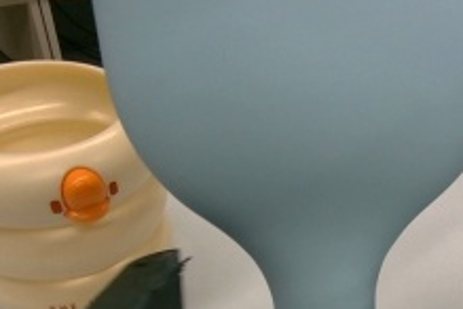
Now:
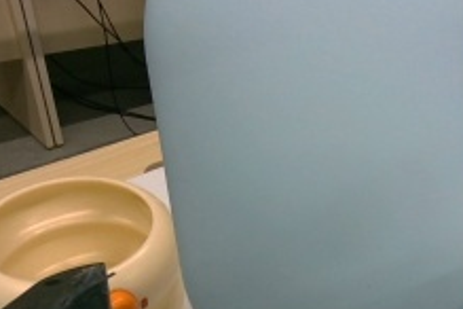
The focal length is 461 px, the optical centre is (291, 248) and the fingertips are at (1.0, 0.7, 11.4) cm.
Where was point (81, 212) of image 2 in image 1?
[54, 105]
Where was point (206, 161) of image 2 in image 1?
out of view
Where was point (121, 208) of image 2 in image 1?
[99, 102]
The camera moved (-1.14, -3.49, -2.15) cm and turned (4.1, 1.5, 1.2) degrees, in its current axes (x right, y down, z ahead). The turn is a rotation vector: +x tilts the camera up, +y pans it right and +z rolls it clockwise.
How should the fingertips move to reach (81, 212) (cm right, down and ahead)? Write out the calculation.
Match in image 1: (54, 105)
Lens distortion: small
With the camera's turn undone = (54, 105) rotated by (-4.1, -1.5, -1.2) degrees = (41, 144)
Shift in y = 144 - 212 = -68 px
Pixels from centre = 144 - 248 = -104 px
Depth = (focal length * move down - pixels from centre * move ahead) / shift = (461 * (-3.49) - (-104) * (-2.15)) / (-68) = (-1608.89 - 223.6) / (-68) = -1832.49 / (-68) = 26.9 cm
Right of the camera = (x - centre x) * depth / focal length = (81 - 291) * 26.9 / 461 = -12.3 cm
Down from the camera = (y - centre y) * depth / focal length = (212 - 248) * 26.9 / 461 = -2.1 cm
From the fingertips = (right, down, depth) - fingertips = (-12.3, -2.1, 26.9) - (1.0, 0.7, 11.4) = (-13.3, -2.8, 15.5) cm
Between the fingers? no
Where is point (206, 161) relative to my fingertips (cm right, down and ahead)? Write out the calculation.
Match in image 1: out of view, so can't triangulate
Estimated depth: about 8.1 cm
Right of the camera = (x - centre x) * depth / focal length = (206 - 291) * 8.1 / 461 = -1.5 cm
Down from the camera = (y - centre y) * depth / focal length = (161 - 248) * 8.1 / 461 = -1.5 cm
From the fingertips = (right, down, depth) - fingertips = (-1.5, -1.5, 8.1) - (1.0, 0.7, 11.4) = (-2.5, -2.2, -3.3) cm
Between the fingers? no
